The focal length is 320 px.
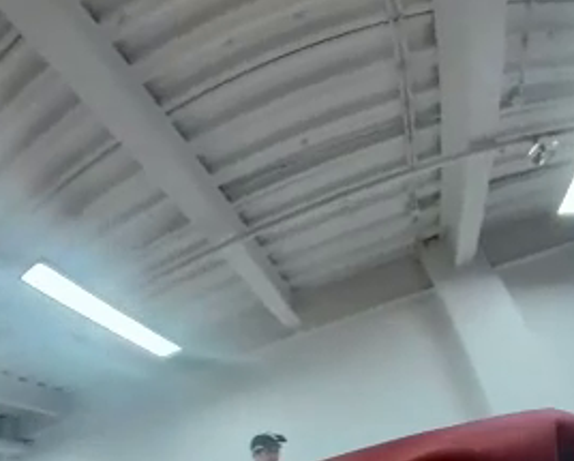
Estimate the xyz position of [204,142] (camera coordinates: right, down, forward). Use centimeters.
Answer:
(-45.7, -50.4, 190.2)

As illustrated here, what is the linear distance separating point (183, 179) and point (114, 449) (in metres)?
3.077

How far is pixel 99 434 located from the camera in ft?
9.665

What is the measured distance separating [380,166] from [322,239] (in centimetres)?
72.6

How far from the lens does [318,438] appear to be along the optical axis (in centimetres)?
221.3

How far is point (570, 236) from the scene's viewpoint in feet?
8.386

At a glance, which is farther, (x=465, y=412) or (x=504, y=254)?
(x=504, y=254)

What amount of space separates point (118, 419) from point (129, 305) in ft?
4.986

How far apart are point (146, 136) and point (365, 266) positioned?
7.023ft

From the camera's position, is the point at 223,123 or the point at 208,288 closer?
the point at 223,123

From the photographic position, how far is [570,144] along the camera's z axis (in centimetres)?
222.0

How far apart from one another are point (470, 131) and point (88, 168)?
2.095 metres

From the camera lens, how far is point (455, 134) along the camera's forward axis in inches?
74.03

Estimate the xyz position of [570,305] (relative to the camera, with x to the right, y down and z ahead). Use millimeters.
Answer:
(2466, 451, 2199)

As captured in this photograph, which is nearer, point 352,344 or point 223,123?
point 223,123

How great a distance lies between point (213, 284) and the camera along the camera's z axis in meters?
2.727

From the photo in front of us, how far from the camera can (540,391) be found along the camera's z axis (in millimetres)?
1709

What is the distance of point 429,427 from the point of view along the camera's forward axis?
199.3cm

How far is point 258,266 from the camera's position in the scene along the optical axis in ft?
7.378

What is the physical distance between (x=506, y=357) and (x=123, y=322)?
2.697m

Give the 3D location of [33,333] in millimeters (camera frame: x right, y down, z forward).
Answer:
(-2441, 772, 2590)
